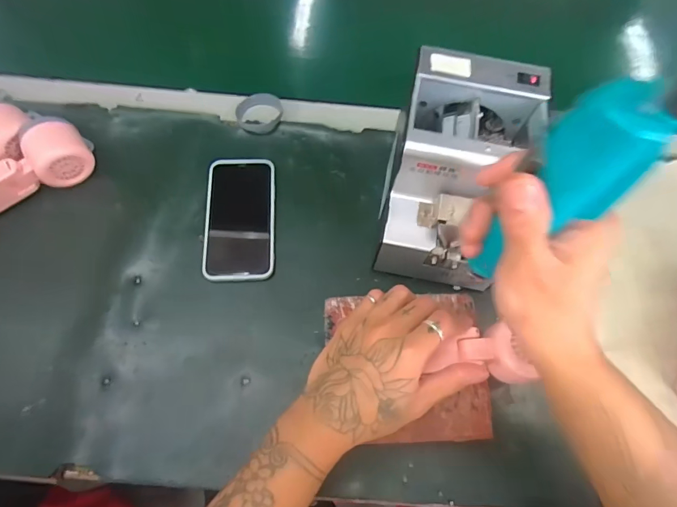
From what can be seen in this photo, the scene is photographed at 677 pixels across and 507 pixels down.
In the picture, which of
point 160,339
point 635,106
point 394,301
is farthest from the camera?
point 160,339

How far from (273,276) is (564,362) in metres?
0.286

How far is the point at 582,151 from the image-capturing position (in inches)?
7.66

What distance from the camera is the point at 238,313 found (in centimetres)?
43.6

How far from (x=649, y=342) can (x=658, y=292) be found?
64 millimetres

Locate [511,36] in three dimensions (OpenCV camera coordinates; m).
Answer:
(0.332, -0.418, 0.807)

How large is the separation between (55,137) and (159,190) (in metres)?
0.110

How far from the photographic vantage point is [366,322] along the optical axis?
1.139 feet

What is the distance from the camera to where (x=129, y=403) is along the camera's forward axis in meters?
0.396

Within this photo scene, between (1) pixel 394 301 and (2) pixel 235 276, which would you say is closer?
(1) pixel 394 301

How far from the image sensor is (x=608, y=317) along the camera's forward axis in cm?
47.0

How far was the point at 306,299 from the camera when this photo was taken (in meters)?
0.445

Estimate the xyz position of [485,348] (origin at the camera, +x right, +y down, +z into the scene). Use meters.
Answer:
(0.131, 0.085, 0.372)

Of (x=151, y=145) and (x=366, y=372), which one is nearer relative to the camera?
(x=366, y=372)

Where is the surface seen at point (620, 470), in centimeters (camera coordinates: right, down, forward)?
(18.0, 13.9, 26.8)

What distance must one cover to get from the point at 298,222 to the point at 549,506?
1.213ft

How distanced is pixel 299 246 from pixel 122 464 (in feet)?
0.857

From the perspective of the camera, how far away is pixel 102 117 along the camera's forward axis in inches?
19.63

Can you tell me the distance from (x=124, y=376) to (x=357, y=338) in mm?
239

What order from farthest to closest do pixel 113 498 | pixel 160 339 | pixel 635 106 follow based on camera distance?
pixel 113 498
pixel 160 339
pixel 635 106

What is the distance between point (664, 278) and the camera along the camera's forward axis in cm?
47.9

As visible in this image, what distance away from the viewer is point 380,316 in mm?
349
